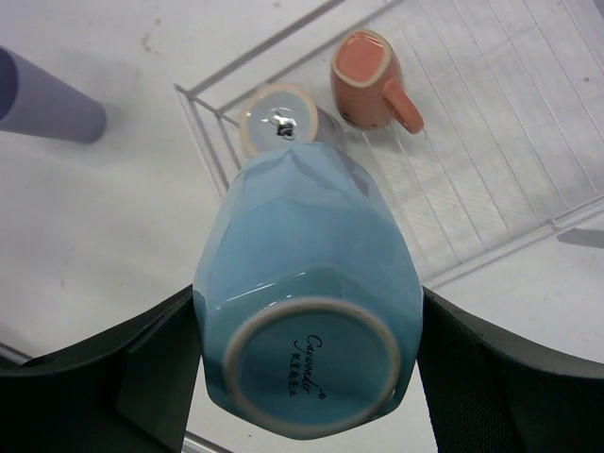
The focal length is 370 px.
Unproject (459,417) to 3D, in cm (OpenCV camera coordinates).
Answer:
(3.9, 4.9, 9.6)

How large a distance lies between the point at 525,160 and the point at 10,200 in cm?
67.7

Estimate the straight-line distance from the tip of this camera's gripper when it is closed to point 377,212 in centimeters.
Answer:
4.7

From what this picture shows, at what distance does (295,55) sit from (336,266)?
1.339 ft

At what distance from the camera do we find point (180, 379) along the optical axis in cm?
11.5

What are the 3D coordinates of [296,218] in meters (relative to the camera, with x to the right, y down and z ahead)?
(-0.004, -0.004, 0.105)

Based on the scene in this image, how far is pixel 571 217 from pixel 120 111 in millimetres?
551

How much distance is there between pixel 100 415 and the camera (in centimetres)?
7.3

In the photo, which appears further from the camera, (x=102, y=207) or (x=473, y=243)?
(x=102, y=207)

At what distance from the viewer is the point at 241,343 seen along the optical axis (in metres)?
0.093

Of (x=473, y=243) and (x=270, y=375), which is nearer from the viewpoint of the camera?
(x=270, y=375)

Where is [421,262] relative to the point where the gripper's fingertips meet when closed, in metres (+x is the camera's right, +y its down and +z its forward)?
(0.123, 0.015, 0.253)

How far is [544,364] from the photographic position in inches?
2.66

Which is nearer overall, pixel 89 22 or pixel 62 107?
pixel 62 107

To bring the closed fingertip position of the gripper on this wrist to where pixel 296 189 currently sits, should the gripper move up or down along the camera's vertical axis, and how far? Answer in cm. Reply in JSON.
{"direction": "up", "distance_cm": 3.2}

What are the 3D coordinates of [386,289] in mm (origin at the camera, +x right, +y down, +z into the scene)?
(20, 15, 96)

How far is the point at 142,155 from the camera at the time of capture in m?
0.484

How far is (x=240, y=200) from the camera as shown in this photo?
12.5 cm

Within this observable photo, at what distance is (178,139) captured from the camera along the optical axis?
0.472 m

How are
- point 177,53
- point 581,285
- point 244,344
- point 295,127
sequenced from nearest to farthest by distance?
point 244,344 < point 295,127 < point 581,285 < point 177,53

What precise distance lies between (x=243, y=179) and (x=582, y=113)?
38.5 cm

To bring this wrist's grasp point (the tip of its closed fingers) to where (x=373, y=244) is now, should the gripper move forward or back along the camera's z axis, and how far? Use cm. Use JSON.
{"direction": "back", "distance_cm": 4.6}

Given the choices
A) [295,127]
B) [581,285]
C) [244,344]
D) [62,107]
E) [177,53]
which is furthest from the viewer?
[177,53]

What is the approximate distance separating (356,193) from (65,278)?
534 mm

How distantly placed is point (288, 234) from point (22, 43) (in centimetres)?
65.4

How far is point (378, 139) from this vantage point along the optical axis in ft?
1.355

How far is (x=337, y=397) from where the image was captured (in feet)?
0.344
